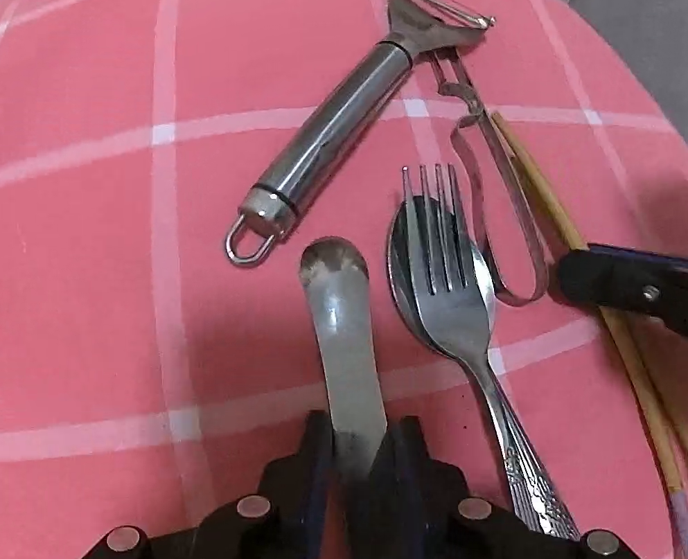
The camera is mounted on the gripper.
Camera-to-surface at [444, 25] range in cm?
17.7

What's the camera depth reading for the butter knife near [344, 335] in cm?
12.9

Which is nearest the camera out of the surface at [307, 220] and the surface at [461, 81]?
surface at [307, 220]

